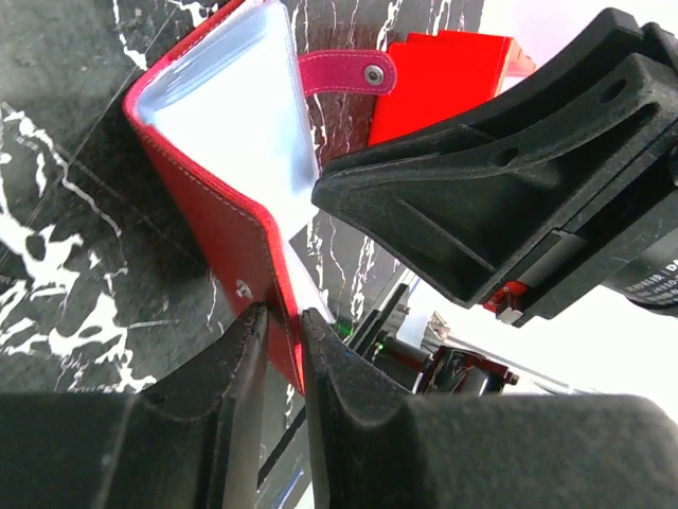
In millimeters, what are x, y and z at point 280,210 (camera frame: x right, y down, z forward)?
(-27, -20, 206)

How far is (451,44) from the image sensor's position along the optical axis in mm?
299

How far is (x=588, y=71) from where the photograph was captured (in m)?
0.16

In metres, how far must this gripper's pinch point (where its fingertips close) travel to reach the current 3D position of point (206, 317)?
0.09

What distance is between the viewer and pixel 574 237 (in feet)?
0.53

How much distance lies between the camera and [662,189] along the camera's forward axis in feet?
0.47

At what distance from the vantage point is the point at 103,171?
0.14 meters

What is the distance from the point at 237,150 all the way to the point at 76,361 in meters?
0.10

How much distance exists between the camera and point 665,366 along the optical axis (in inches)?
27.65

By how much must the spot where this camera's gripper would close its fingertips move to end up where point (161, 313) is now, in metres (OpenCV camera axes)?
(-0.059, 0.007, 0.045)

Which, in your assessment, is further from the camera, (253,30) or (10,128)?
(253,30)

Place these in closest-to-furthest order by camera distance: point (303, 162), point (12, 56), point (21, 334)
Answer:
point (12, 56) → point (21, 334) → point (303, 162)

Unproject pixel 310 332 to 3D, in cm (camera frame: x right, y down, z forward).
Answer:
(-0.7, 2.0, 11.6)

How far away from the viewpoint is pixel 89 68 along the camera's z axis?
12.9 cm

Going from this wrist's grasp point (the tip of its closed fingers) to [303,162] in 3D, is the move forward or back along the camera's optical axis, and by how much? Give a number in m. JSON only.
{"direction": "forward", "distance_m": 0.062}

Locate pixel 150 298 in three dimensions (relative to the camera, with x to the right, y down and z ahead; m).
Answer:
(-0.079, 0.018, 0.185)

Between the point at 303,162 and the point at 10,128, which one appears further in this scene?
the point at 303,162

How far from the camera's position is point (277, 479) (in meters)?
0.41

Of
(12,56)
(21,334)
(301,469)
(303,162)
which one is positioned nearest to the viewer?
(12,56)

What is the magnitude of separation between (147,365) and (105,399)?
18.2 cm

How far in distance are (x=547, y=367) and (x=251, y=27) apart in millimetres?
793

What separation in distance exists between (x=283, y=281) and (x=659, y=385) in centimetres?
79.3

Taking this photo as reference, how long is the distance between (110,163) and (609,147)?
0.15 metres

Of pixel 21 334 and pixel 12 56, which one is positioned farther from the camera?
pixel 21 334

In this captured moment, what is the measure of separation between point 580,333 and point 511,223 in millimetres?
652

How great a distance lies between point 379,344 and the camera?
0.52m

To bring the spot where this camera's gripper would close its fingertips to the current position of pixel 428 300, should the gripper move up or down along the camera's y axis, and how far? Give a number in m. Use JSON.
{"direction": "down", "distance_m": 0.052}
